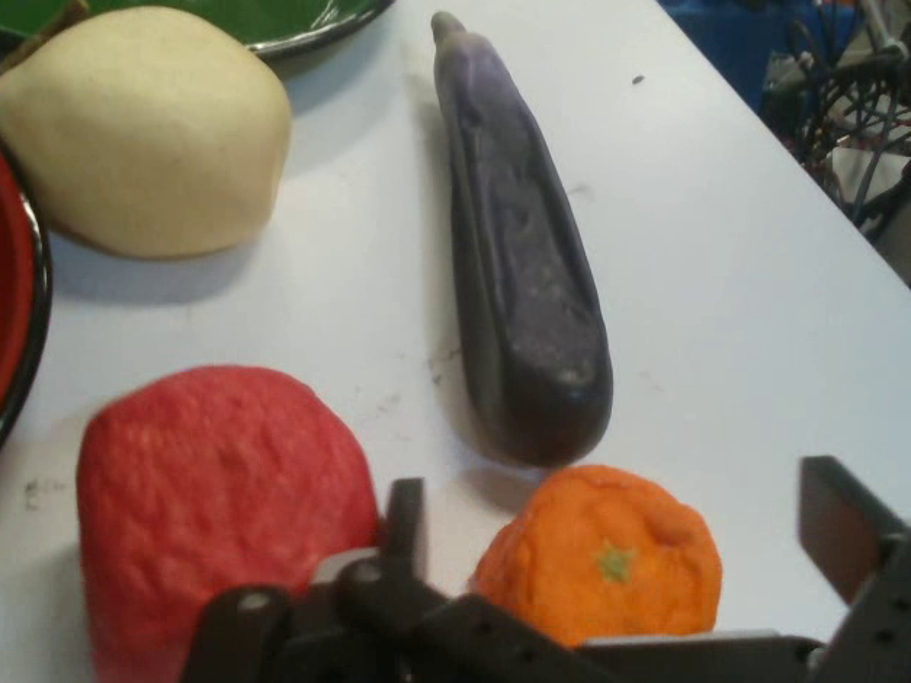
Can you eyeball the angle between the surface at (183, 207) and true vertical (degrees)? ~7°.
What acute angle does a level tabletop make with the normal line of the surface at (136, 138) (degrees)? ~31°.
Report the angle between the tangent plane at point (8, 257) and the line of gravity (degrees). ~27°.
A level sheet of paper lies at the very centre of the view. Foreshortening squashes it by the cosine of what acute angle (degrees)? ~39°.
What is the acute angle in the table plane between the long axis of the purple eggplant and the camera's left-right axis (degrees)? ~85°.
